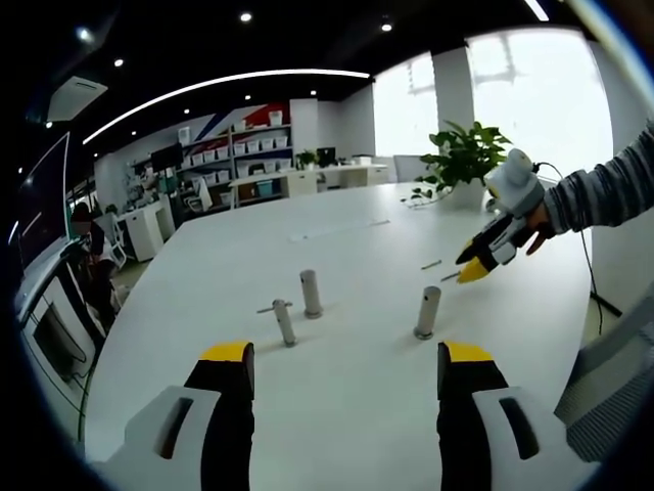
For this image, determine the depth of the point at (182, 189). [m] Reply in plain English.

4.15 m from the camera.

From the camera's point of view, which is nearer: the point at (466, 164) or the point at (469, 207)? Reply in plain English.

The point at (466, 164) is closer to the camera.

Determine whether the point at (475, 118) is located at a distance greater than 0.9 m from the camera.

Yep.

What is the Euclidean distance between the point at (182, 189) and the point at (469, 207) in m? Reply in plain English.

That's roughly 5.73 m.

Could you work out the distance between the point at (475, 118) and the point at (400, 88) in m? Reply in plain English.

Around 1.89 m, point to point.

